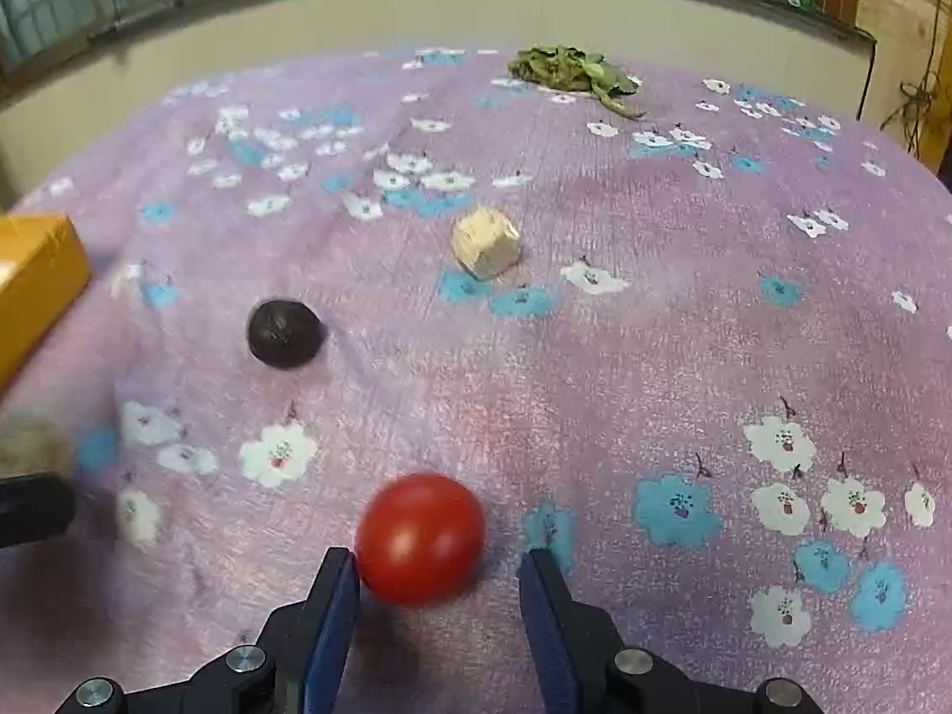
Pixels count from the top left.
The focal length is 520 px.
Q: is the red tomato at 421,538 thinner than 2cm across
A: no
